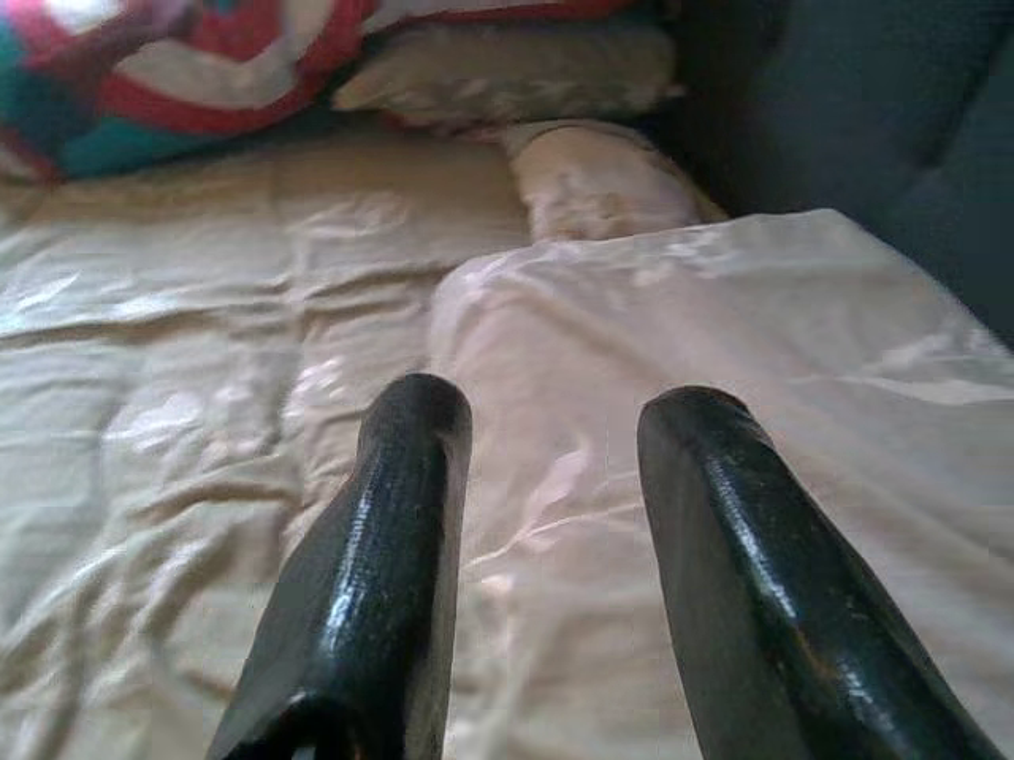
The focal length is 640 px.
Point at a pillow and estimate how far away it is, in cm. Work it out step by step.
Location: (438, 75)
Edge pixels: (353, 79), (673, 68)
Size in the image = sqrt((673 - 353)**2 + (79 - 68)**2) = 320 px
Real size ~ 40.9 cm
Distance = focal length * real size / size in the image = 640 * 40.9 / 320 = 81.8 cm
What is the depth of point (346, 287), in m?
0.654
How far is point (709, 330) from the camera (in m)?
0.414
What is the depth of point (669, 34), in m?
0.825
